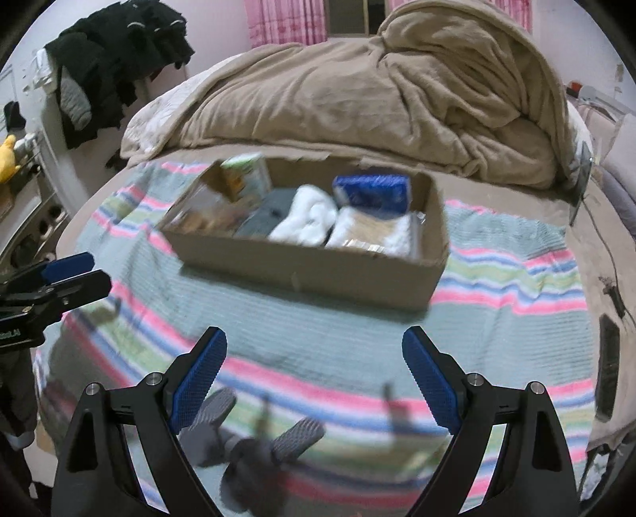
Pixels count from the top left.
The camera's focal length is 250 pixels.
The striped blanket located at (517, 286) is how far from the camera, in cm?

Roughly 19.1 cm.

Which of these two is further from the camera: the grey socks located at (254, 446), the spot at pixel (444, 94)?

The spot at pixel (444, 94) is further.

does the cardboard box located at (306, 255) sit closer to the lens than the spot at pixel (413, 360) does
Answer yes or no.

No

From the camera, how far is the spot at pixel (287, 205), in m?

Depth: 0.241 m.

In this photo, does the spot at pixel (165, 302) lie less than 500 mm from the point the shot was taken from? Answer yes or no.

Yes

